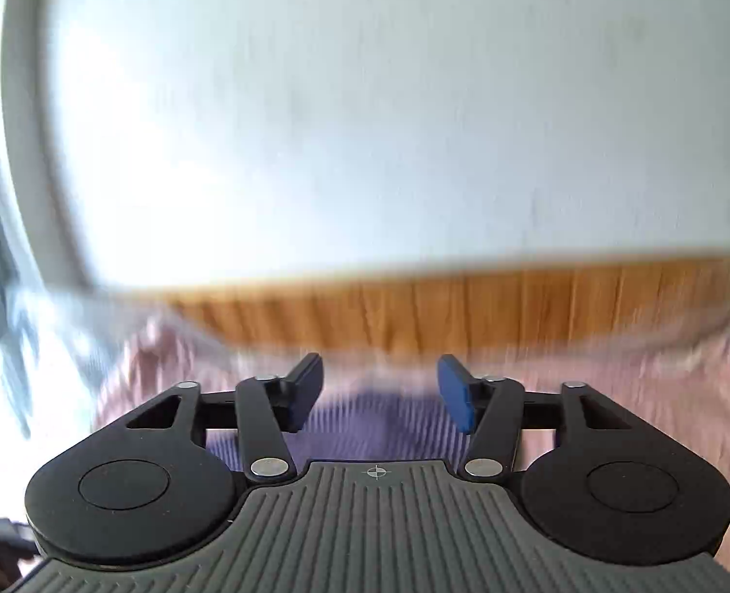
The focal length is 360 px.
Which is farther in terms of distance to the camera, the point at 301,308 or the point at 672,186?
the point at 301,308

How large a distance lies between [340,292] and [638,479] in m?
0.548

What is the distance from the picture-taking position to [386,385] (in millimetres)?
626

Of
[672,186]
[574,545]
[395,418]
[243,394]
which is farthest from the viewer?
[395,418]

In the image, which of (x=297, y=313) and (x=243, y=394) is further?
(x=297, y=313)

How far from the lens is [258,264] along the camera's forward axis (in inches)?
24.23

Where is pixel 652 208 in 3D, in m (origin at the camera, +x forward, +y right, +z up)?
(0.400, 0.423, 0.129)

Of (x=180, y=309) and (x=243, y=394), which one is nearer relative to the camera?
(x=243, y=394)

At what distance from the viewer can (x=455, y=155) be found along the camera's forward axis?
0.460m

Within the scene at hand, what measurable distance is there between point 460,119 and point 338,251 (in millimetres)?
273

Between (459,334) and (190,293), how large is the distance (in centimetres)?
52.4

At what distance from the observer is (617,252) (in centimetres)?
44.3

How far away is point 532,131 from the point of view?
0.417 m

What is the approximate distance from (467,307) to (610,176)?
0.976 ft

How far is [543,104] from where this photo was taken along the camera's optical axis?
0.396 meters

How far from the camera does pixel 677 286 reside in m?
0.424

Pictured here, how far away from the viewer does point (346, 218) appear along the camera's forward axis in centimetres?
54.1

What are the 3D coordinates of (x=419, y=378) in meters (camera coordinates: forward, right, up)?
(0.622, 0.096, -0.144)

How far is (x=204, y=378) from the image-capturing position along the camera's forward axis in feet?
2.286

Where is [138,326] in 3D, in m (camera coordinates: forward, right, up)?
(0.697, -0.507, -0.068)

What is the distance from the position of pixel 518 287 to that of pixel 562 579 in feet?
1.699

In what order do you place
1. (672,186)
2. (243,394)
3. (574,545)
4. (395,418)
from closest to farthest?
(574,545) → (243,394) → (672,186) → (395,418)

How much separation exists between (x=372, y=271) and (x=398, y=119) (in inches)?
9.28
